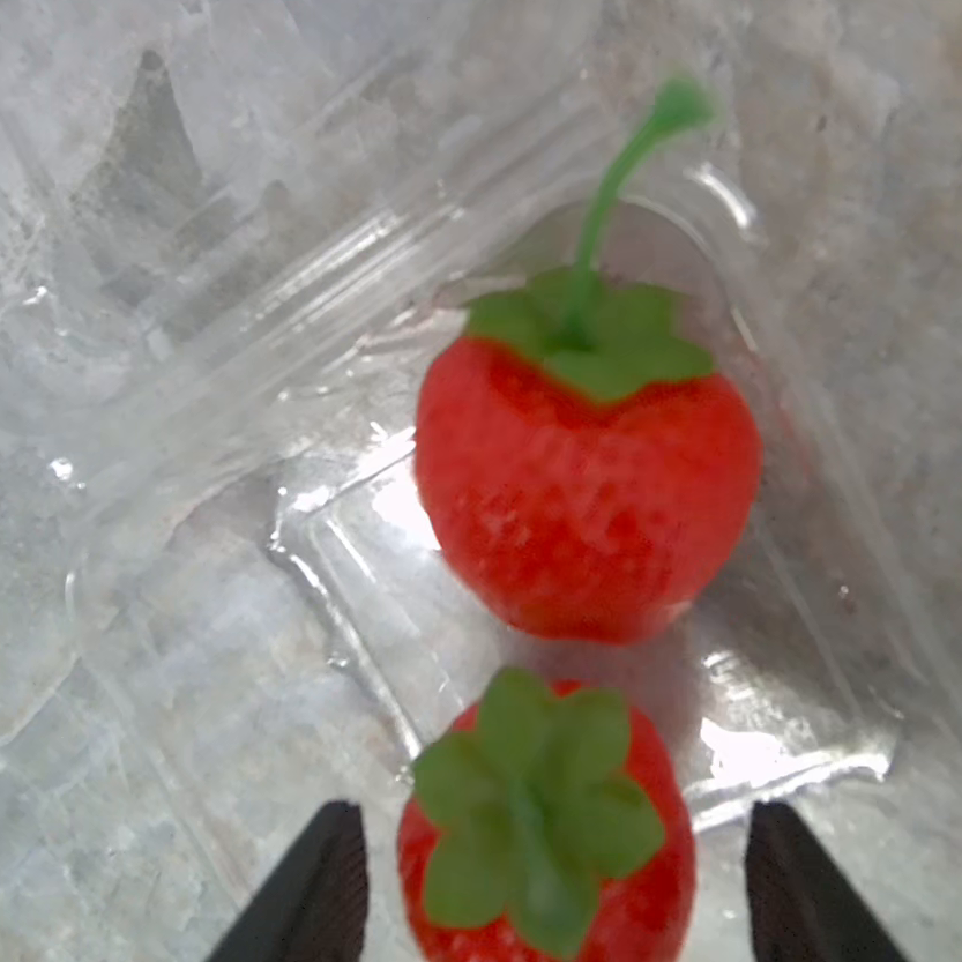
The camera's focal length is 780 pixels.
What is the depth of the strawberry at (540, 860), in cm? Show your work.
Real size ~ 3.7 cm
Edges: (400, 830), (693, 894)
Apparent size = sqrt((693 - 400)**2 + (894 - 830)**2) = 300 px
Distance = focal length * real size / apparent size = 780 * 3.7 / 300 = 9.6 cm
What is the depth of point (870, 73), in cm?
9.9
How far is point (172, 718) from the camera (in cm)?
14.4
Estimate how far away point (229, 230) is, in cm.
12.2
